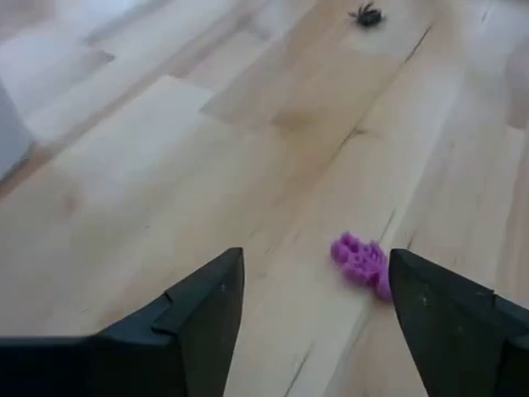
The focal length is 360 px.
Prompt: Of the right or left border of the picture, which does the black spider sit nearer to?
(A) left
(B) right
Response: (B)

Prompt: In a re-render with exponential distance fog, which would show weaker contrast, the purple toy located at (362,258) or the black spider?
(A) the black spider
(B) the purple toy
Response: (A)

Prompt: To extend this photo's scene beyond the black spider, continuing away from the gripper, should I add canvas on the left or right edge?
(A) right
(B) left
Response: (A)

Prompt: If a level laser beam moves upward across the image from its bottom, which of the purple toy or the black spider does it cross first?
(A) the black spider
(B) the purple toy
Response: (B)

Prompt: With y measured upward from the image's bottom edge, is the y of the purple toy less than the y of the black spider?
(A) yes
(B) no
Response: (A)

